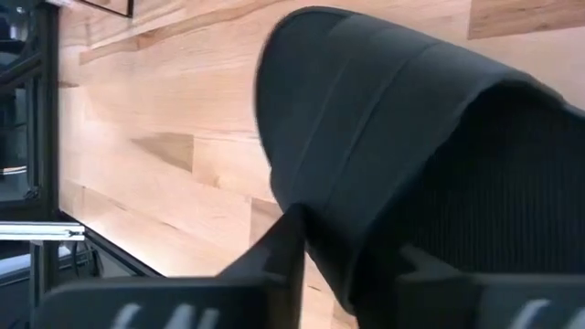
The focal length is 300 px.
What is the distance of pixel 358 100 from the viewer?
9.7 centimetres

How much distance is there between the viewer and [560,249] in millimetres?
93

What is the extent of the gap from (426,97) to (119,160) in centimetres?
33.4

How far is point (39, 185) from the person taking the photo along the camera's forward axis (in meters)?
0.447

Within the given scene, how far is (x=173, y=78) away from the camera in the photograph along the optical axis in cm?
25.3

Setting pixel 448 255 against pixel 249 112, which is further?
pixel 249 112

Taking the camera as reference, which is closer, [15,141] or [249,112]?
[249,112]

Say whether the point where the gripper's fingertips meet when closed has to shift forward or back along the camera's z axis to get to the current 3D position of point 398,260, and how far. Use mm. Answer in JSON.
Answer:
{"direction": "back", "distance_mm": 44}

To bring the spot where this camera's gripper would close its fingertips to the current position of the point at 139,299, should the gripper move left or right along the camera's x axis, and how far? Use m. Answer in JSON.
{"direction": "left", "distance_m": 0.029}

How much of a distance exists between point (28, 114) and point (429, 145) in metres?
0.589

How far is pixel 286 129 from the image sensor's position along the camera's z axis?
0.411ft

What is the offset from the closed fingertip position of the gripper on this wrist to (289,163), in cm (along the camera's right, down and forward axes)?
(-1.4, -2.0, 0.9)

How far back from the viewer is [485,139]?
10.3 cm

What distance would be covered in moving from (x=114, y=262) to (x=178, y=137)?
0.201 meters

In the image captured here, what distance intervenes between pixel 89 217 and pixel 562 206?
1.528 feet

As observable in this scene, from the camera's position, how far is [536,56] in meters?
0.113

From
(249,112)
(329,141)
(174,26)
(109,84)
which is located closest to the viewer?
(329,141)

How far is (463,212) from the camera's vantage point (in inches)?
4.24

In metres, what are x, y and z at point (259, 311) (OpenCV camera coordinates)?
(-0.005, 0.018, 0.036)

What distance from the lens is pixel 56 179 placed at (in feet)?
1.476

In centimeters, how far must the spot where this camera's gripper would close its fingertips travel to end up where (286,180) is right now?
2.1

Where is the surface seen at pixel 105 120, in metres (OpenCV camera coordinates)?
(-0.224, -0.053, 0.341)

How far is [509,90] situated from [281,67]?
9.4cm

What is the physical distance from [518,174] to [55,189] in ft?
1.870

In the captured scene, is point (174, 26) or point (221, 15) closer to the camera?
point (221, 15)

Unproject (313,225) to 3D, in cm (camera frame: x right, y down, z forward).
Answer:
(0.5, 2.0, 10.1)

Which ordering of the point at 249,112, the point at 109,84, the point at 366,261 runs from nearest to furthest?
the point at 366,261, the point at 249,112, the point at 109,84
